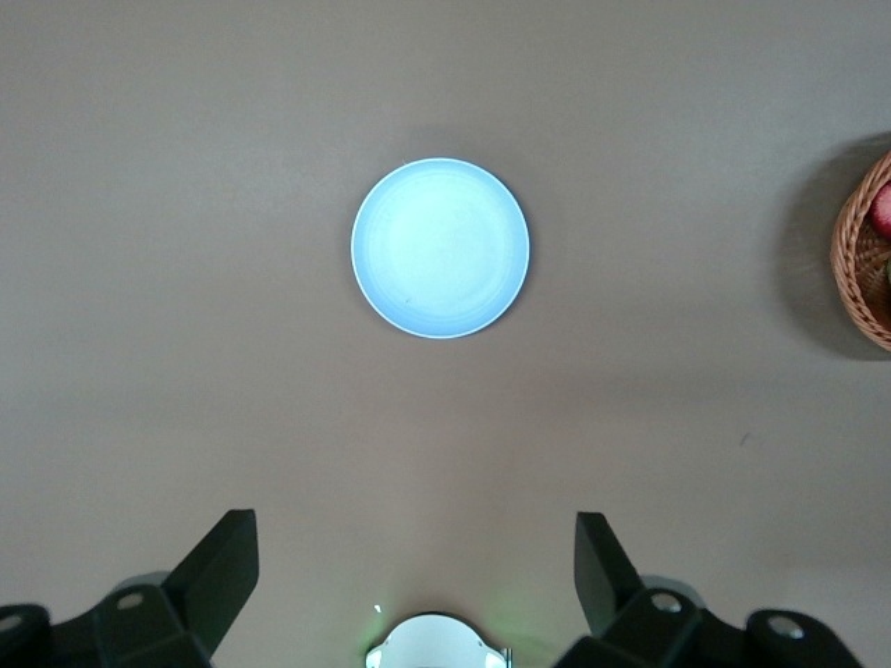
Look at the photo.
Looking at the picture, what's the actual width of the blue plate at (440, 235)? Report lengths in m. 0.198 m.
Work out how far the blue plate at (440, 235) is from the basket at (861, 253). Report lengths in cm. 45.2 cm.
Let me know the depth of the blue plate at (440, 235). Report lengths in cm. 61.3 cm.
